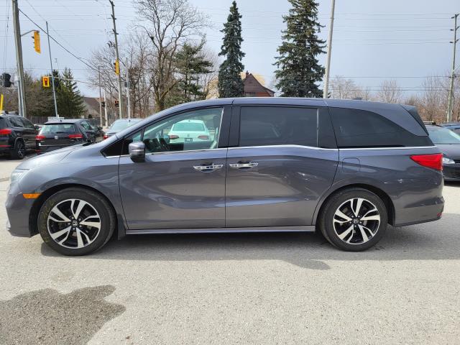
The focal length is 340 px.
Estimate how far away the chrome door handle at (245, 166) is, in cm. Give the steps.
Opposite edges: (229, 166), (258, 165)
True size ≈ 30.0 cm
Size in pixels = sqrt((258 - 229)^2 + (166 - 165)^2) = 29 px
Distance from the camera = focal length * true size / size in pixels = 340 * 30.0 / 29 = 351.7 cm
